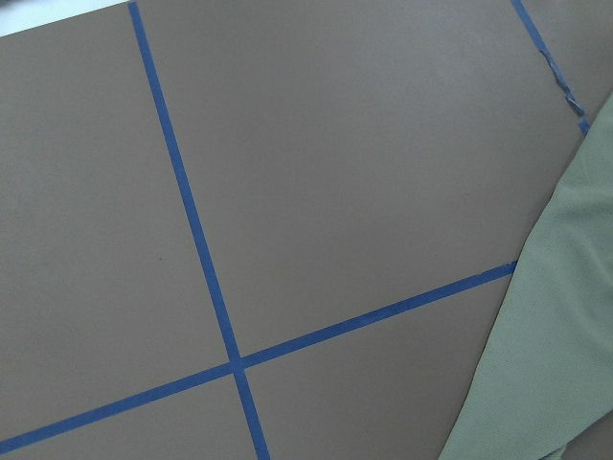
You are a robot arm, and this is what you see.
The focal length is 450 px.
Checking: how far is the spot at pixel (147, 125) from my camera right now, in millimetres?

About 443 millimetres.

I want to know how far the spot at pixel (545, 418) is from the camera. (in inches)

About 14.9 inches.

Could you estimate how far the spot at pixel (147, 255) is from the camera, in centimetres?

The camera is 41.2 centimetres from the spot at pixel (147, 255).

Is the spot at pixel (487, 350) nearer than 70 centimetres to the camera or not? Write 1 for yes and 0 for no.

1

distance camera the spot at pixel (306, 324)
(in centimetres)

The camera is 39.9 centimetres from the spot at pixel (306, 324).

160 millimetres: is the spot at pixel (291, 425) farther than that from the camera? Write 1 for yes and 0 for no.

1

